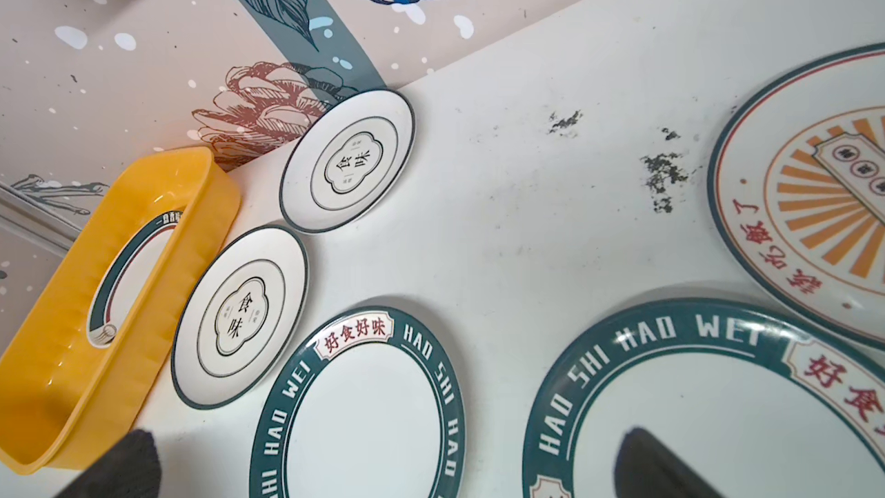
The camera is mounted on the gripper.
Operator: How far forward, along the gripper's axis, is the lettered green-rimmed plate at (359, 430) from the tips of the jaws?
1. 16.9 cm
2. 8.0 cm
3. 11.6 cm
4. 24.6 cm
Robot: 1.
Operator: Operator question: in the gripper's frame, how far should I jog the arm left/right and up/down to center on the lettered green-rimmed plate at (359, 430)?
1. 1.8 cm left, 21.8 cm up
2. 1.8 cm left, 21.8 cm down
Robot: 2.
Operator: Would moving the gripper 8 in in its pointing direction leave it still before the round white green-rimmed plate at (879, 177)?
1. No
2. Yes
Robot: 1.
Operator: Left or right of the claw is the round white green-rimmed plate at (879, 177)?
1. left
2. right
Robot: 2.
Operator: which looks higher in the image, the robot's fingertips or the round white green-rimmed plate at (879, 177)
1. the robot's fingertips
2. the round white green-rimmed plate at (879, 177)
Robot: 2.
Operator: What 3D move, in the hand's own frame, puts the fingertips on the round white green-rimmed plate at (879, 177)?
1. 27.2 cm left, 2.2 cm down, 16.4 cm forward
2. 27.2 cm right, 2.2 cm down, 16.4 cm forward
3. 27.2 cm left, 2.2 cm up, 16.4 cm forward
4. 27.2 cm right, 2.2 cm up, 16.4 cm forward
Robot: 2.
